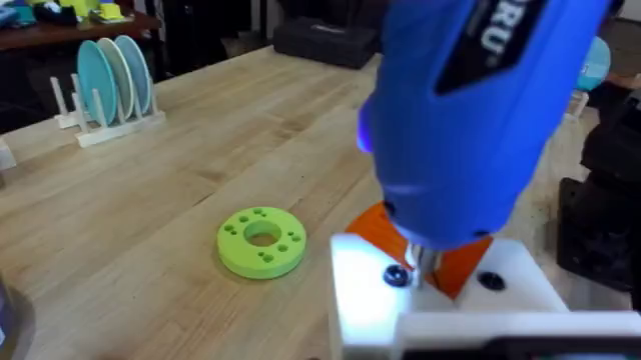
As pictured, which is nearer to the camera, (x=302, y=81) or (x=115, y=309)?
(x=115, y=309)

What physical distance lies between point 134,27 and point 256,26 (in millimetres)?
1360

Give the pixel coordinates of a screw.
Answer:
(398, 275)

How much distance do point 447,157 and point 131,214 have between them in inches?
15.32

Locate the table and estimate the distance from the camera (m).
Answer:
[151, 201], 0.423 m

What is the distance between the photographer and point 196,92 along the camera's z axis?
67.9cm

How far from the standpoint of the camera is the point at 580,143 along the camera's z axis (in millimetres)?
651

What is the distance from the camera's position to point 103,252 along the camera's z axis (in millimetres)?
357

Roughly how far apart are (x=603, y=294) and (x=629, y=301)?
0.024 m

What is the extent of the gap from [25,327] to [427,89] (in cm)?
35.4

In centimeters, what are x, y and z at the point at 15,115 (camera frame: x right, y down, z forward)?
(-102.4, -23.1, 123.5)

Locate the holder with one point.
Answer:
(371, 291)

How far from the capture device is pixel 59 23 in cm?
124.4

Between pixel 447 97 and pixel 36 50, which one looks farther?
pixel 36 50

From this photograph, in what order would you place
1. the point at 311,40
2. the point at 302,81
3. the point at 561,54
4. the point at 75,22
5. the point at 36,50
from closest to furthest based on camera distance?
the point at 561,54 → the point at 302,81 → the point at 311,40 → the point at 75,22 → the point at 36,50

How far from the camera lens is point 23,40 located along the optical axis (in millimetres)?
1132

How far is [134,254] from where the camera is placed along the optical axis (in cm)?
35.8

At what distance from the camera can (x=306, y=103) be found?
2.239 ft

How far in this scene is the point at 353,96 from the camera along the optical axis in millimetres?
730

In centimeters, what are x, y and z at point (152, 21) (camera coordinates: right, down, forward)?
(-64.0, -62.9, 141.3)

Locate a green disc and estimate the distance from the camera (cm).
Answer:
(261, 240), 38.3 cm
